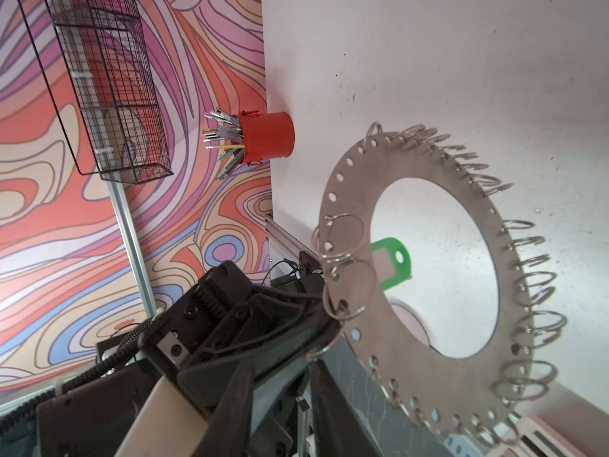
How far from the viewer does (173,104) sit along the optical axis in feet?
1.835

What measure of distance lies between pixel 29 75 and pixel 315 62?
516 mm

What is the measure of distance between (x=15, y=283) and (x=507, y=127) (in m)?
0.872

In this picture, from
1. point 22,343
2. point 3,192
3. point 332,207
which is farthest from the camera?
point 22,343

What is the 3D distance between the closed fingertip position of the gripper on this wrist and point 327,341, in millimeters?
22

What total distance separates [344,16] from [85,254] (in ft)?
2.252

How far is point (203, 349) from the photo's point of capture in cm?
12.7

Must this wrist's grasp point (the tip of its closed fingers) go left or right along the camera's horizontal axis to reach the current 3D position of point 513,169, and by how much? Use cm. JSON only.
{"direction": "right", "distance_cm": 19.9}

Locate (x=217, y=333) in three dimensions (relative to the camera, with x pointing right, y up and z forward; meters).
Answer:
(-0.049, -0.055, 0.138)

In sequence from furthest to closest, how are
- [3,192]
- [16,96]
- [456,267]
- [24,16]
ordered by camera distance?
[3,192] > [16,96] > [24,16] > [456,267]

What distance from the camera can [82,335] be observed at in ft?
1.971

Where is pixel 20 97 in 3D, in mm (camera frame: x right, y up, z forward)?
(-521, 225, 414)

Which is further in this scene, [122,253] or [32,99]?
[122,253]

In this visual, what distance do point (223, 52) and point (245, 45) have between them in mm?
58

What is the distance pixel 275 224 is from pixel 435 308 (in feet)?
1.545

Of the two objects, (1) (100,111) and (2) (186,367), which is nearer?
(2) (186,367)

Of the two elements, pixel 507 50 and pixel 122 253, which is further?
pixel 122 253

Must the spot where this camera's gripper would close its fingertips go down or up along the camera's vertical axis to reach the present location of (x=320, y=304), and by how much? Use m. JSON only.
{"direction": "up", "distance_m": 0.021}

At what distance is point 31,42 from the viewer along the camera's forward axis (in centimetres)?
39.6

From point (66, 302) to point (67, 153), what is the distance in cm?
33.5

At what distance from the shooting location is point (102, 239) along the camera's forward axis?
0.557 metres

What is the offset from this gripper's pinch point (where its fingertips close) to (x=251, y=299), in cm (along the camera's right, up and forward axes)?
(-2.1, 1.0, 5.5)

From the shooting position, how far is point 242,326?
144 millimetres

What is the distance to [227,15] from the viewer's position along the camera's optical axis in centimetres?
56.2

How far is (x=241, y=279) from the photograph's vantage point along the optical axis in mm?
167

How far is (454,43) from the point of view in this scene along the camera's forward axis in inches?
10.63

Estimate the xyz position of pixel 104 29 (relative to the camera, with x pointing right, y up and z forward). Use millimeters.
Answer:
(-380, 352, 444)
